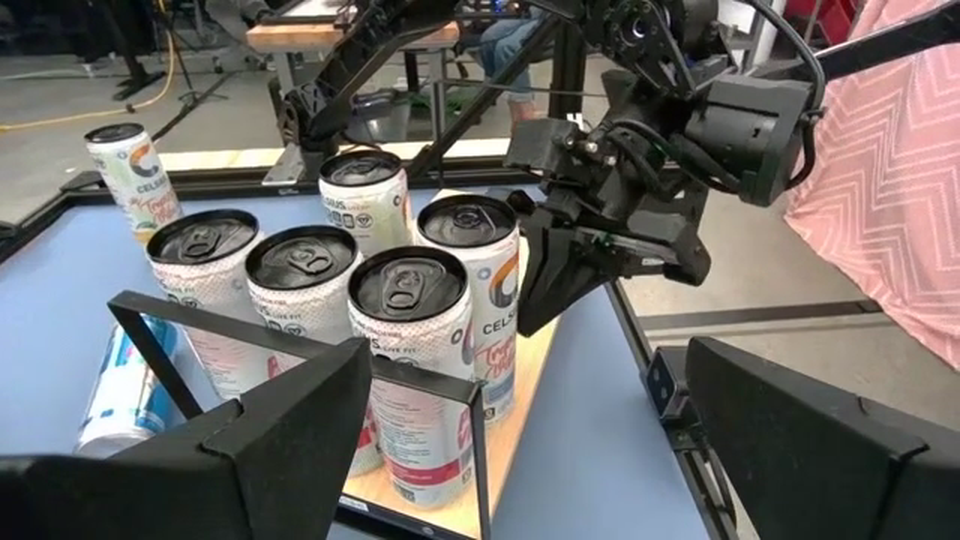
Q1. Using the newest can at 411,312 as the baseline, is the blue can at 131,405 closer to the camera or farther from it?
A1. farther

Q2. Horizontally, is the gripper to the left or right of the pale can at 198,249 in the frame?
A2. right

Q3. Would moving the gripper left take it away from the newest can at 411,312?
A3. no

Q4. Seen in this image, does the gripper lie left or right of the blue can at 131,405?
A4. right

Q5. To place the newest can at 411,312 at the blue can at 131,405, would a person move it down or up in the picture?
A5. down

